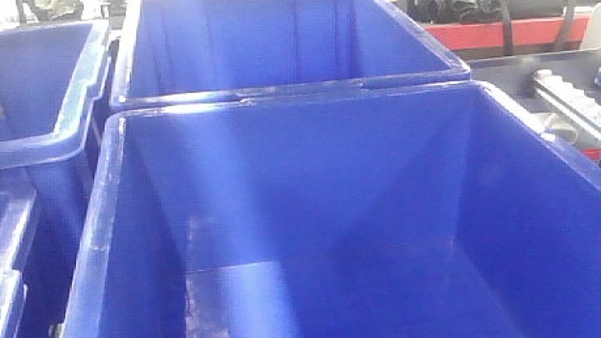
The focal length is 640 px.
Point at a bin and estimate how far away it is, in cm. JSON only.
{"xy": [300, 37], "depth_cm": 103.2}
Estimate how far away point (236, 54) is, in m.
1.021
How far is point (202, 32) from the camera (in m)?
0.998
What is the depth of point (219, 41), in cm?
100.8
